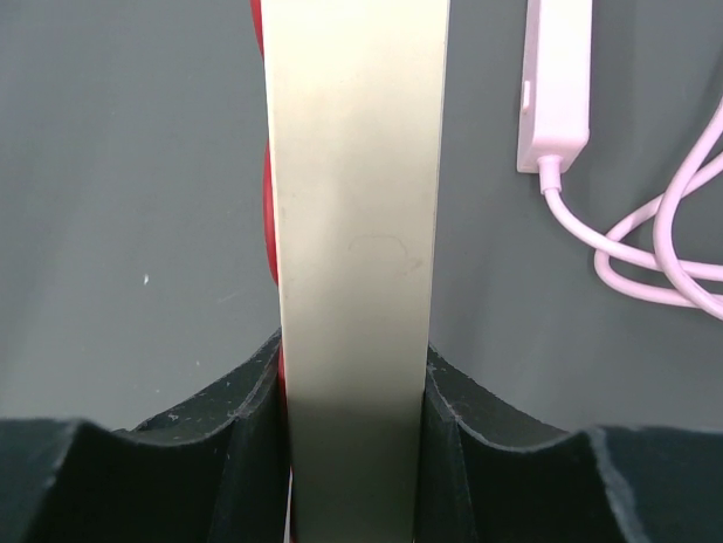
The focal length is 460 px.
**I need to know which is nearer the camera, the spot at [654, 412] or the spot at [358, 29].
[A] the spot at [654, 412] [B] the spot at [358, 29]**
[B] the spot at [358, 29]

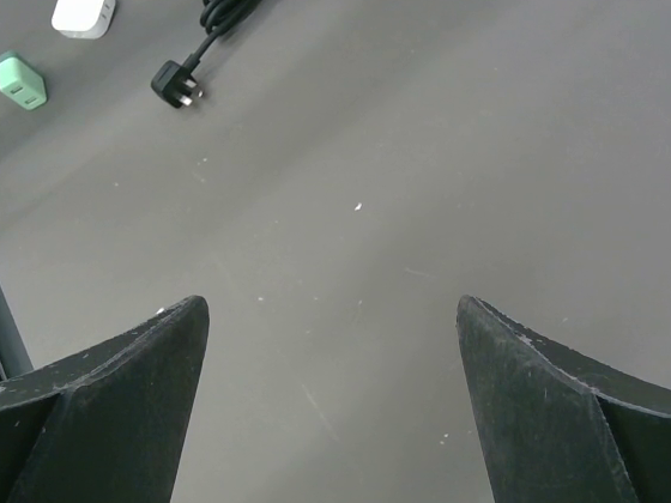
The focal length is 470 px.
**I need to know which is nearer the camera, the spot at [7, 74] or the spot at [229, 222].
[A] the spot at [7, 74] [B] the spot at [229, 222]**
[B] the spot at [229, 222]

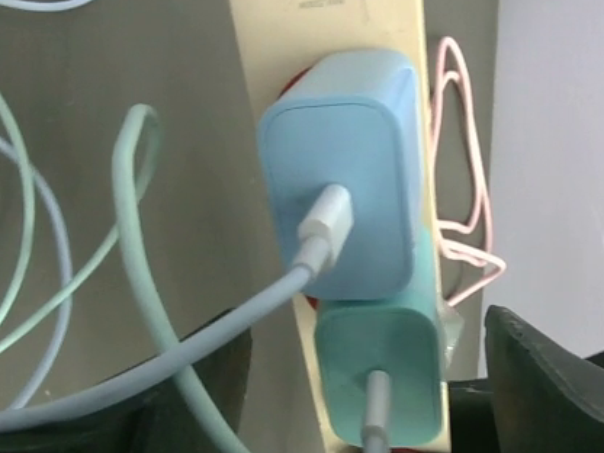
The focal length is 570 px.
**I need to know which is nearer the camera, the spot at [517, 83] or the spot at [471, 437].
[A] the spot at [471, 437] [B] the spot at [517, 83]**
[A] the spot at [471, 437]

